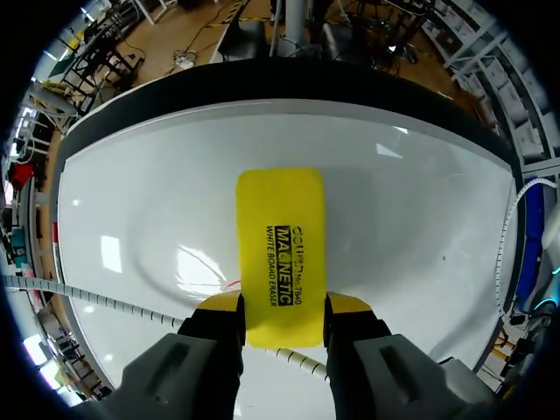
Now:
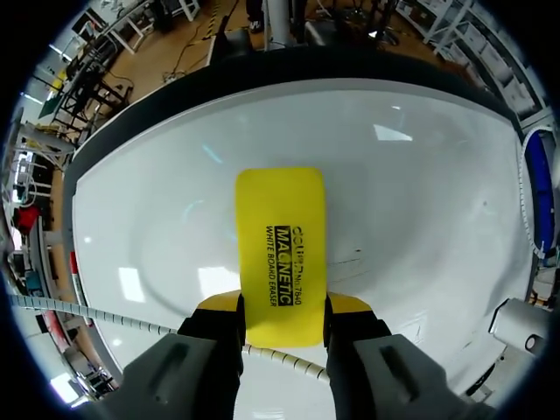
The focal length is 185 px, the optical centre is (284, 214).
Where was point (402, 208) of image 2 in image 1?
hidden
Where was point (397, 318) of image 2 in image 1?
[301, 350]
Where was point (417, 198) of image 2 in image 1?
[343, 244]
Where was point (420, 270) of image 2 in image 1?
hidden
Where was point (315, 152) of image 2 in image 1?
hidden
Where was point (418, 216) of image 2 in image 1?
[339, 263]
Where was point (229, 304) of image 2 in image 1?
on the gripper
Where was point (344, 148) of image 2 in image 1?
hidden
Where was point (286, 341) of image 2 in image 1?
moved
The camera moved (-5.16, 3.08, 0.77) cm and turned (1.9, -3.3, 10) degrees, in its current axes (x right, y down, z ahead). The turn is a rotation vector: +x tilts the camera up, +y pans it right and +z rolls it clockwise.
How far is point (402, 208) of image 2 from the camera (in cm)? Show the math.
In image 1: hidden, so can't triangulate
Estimated depth ≈ 11.9 cm
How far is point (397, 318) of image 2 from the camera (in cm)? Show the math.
In image 1: (301, 350)
Lens distortion: too large to triangulate
Estimated depth ≈ 11.5 cm
